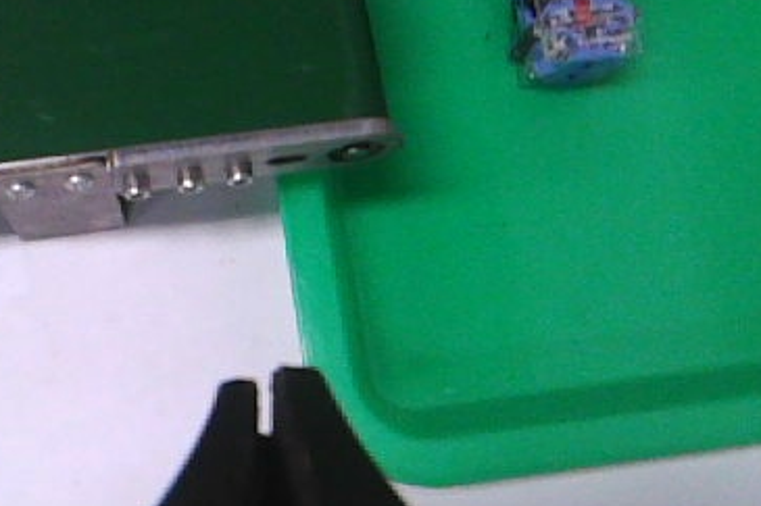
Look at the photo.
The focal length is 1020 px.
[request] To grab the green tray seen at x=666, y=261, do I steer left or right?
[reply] I'd say right.
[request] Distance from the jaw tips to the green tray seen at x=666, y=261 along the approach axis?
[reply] Estimated 21.0 cm.
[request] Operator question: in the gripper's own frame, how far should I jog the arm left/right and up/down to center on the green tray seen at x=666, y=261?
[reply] Shift 12.8 cm right and 7.4 cm down.
